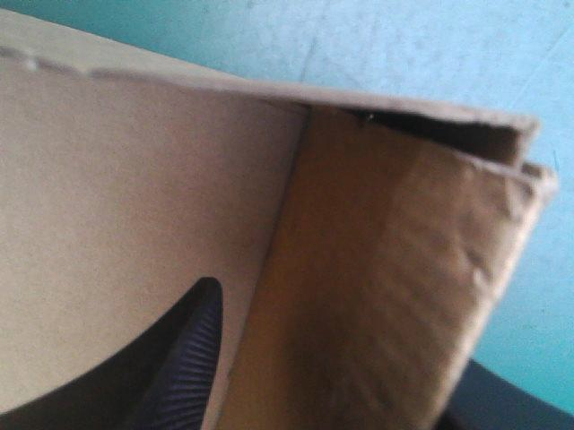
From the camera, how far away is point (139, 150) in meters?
0.165

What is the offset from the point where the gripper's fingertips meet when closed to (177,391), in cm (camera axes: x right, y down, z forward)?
(-2.1, 0.3, -4.4)

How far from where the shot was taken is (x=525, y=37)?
6.18 inches

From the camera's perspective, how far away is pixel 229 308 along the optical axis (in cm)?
17.9

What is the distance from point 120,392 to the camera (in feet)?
0.222

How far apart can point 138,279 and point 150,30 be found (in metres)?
0.094

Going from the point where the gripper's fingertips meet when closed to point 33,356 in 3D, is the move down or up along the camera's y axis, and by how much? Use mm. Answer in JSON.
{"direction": "down", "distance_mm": 35}

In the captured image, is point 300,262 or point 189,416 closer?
point 189,416

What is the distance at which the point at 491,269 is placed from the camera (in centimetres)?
6.1

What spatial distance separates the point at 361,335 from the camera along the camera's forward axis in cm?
8.2

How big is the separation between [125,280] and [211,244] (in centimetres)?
3.8

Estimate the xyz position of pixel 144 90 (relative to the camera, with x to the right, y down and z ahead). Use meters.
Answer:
(-0.051, -0.037, 0.160)

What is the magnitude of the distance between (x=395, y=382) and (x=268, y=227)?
104 millimetres

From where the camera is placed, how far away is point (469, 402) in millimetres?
67

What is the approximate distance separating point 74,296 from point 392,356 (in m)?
0.146

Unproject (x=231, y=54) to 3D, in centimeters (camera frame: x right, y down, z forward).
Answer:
(-1.9, -5.0, 15.8)

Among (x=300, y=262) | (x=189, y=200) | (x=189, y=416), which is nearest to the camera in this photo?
(x=189, y=416)

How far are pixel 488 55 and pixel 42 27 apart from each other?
15.4 centimetres

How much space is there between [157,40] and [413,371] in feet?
0.451

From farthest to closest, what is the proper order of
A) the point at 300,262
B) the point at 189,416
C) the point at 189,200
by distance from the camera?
the point at 189,200 → the point at 300,262 → the point at 189,416

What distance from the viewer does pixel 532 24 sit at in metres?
0.156

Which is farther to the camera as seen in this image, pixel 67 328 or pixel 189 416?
pixel 67 328

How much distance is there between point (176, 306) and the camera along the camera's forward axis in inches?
3.91

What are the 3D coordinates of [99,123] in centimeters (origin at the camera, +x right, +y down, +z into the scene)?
(-6.8, -2.6, 16.3)

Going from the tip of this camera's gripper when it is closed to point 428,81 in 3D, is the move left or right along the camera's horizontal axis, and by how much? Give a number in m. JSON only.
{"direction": "right", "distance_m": 0.050}

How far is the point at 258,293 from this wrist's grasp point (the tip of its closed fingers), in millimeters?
47
